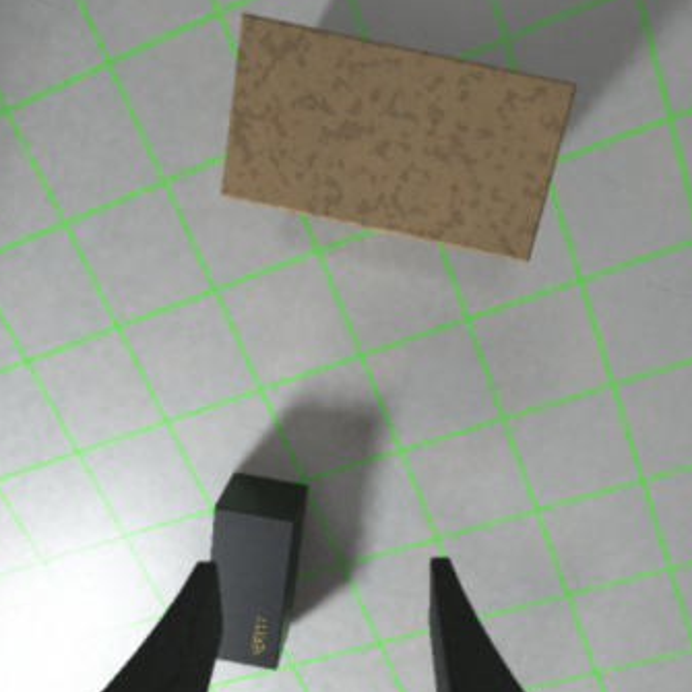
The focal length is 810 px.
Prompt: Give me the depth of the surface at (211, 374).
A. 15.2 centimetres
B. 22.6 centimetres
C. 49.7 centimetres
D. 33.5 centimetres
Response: D. 33.5 centimetres

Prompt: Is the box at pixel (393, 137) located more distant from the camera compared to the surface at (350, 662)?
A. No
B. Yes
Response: A. No

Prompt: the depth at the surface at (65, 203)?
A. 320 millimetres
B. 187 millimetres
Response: A. 320 millimetres

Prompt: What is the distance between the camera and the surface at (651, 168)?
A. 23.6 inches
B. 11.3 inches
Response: B. 11.3 inches

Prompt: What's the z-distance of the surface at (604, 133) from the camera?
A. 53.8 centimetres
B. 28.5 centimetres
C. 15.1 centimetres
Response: B. 28.5 centimetres

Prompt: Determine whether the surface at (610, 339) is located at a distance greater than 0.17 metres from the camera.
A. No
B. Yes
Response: B. Yes

